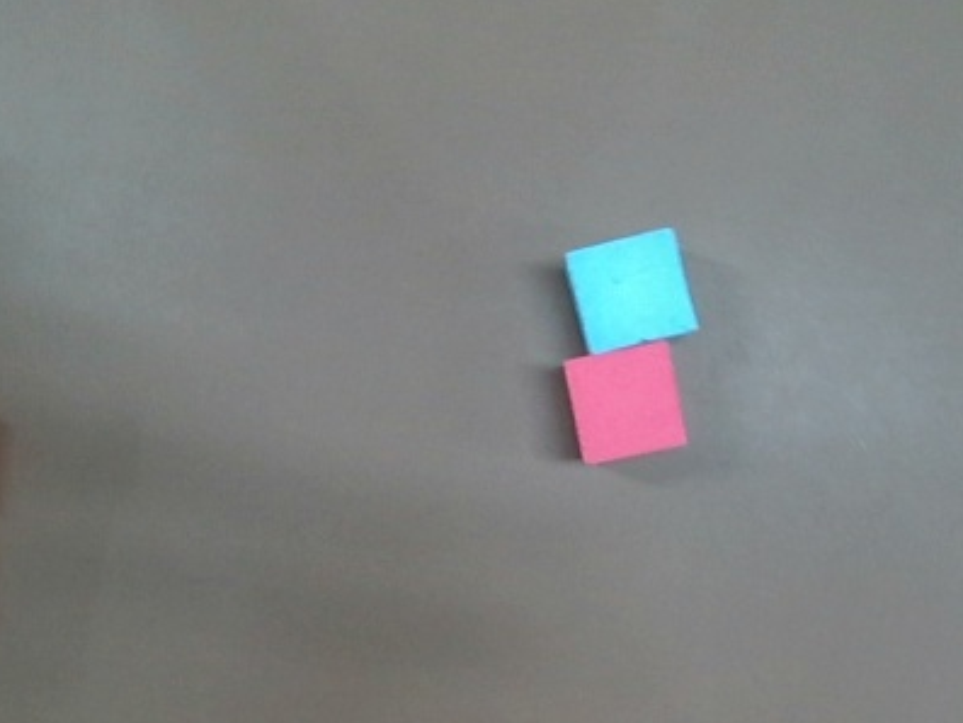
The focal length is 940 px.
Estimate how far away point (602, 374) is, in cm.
52.7
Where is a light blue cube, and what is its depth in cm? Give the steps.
Location: (631, 282)
Edges: (575, 305), (684, 278)
Size in pixels = √((684 − 575)² + (305 − 278)²) = 112 px
Real size ≈ 6.2 cm
Distance = focal length × real size / size in pixels = 940 × 6.2 / 112 = 52.0 cm
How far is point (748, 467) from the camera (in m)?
0.589
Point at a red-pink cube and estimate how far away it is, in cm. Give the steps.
Location: (627, 399)
Edges: (616, 352), (636, 454)
Size in pixels = √((636 − 616)² + (454 − 352)²) = 104 px
Real size ≈ 5.8 cm
Distance = focal length × real size / size in pixels = 940 × 5.8 / 104 = 52.4 cm
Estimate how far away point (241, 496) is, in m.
0.593
